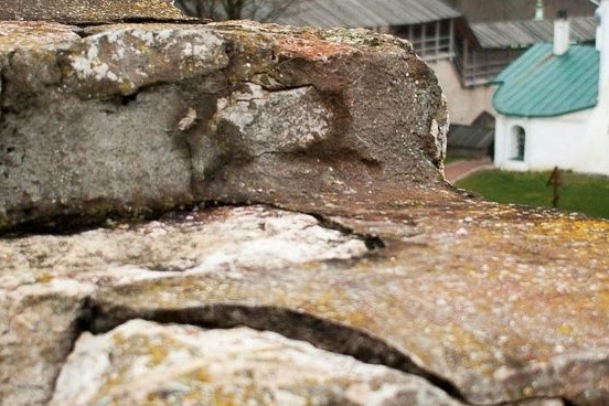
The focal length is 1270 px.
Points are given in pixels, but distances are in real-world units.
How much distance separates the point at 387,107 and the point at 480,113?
36180 millimetres

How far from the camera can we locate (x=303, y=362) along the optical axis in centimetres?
155

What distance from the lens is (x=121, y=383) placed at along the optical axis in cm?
151

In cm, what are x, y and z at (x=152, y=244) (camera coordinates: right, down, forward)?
(-24, 6, 199)

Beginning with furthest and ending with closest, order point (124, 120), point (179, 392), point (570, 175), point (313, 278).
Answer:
point (570, 175) → point (124, 120) → point (313, 278) → point (179, 392)

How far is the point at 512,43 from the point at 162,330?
39243mm

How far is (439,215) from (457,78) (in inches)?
1420

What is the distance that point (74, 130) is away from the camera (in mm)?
2087

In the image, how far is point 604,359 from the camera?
1637mm

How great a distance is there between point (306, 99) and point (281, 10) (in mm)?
25775

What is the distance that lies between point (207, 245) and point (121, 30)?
1.40ft

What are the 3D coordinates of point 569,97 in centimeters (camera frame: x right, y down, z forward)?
(600, -238, 2863)

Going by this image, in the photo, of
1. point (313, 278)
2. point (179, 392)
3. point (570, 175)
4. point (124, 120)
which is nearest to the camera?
point (179, 392)

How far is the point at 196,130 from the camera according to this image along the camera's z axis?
224 cm

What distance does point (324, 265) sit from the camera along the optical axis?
6.18 feet

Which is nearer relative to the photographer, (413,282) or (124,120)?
(413,282)

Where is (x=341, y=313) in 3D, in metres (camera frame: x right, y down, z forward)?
(0.05, 0.14, 1.66)

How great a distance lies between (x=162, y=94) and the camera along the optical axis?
2194 millimetres

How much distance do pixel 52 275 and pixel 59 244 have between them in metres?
0.17

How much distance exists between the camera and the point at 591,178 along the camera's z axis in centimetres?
2760

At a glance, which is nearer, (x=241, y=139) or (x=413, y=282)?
(x=413, y=282)

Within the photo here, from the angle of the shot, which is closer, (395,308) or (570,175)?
(395,308)

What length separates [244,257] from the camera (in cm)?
190
